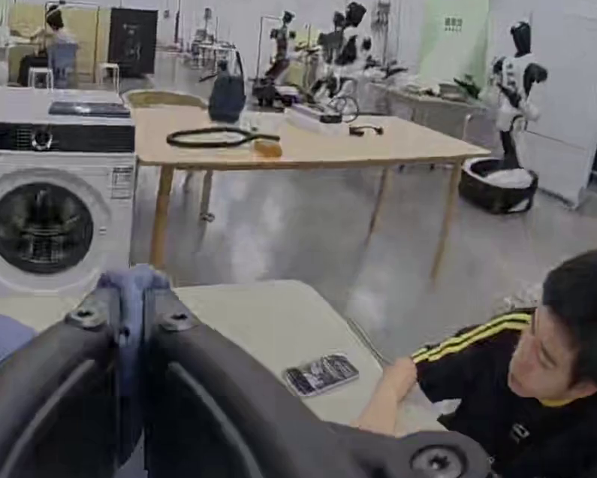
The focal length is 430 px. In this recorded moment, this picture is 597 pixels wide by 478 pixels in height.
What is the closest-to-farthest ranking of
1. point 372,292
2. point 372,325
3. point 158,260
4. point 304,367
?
point 304,367 < point 158,260 < point 372,325 < point 372,292

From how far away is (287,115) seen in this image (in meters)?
2.049

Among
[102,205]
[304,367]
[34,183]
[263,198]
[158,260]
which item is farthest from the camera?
[263,198]

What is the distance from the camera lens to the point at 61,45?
4.535 meters

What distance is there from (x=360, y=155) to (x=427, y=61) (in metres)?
3.898

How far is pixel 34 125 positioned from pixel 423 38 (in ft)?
16.513

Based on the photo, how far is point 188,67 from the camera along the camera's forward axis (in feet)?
24.356

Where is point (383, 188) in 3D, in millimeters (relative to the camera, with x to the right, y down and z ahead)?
(546, -294, 2759)

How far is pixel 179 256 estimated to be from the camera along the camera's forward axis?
89.09 inches

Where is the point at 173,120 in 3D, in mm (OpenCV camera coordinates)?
(-531, -505, 1729)

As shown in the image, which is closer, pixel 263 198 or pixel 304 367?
pixel 304 367

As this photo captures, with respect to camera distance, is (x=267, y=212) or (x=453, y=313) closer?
(x=453, y=313)

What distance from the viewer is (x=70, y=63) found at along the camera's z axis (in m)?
4.764

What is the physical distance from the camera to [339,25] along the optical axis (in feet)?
15.910

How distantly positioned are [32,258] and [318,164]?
3.478ft

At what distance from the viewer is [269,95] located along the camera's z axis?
250.59 inches

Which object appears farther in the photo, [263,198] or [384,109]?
[384,109]

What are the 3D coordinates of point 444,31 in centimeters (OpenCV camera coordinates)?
(189.6, -222.4, 461.6)

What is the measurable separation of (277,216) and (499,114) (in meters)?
2.174

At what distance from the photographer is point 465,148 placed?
2151 mm

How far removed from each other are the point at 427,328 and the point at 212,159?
4.540ft

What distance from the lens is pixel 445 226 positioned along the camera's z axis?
237.8 centimetres

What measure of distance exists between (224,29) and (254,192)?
5.484 m
